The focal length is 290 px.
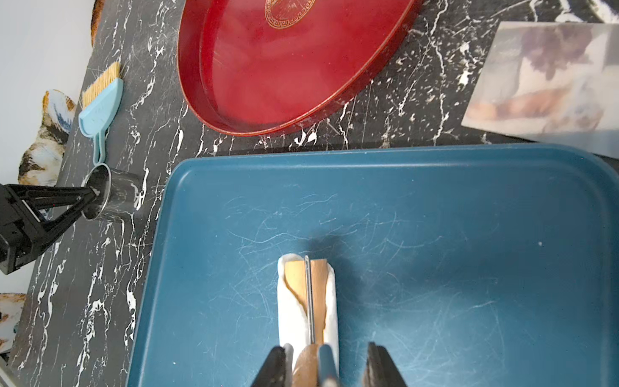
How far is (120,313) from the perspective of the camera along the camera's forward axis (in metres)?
0.36

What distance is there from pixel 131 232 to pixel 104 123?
20.1 centimetres

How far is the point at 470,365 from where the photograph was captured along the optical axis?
0.15 meters

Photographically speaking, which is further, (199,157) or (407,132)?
(199,157)

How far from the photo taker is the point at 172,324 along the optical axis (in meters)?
0.30

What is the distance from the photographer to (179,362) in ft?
0.92

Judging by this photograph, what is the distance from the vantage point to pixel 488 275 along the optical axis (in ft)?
0.52

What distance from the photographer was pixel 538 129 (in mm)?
162

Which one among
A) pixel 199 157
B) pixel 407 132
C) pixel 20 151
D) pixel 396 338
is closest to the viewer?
pixel 396 338

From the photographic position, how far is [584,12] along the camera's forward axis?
0.16 m

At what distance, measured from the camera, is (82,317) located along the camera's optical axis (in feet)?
1.33

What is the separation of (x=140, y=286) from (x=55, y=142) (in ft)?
1.54

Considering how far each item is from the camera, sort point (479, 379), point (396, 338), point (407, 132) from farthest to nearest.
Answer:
1. point (407, 132)
2. point (396, 338)
3. point (479, 379)

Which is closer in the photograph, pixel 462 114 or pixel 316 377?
pixel 316 377

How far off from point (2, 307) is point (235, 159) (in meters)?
0.60

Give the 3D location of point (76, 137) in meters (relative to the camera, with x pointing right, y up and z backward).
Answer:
(-0.423, 0.096, -0.556)

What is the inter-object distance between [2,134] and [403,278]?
0.75 metres

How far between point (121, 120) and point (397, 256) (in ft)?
1.49

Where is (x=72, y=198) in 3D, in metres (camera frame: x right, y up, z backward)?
(-0.300, -0.006, -0.386)

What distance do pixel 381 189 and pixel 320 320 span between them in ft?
0.31

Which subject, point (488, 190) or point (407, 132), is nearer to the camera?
point (488, 190)

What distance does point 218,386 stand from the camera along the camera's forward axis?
0.25m

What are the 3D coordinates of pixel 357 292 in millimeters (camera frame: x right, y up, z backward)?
(34, -65, -198)
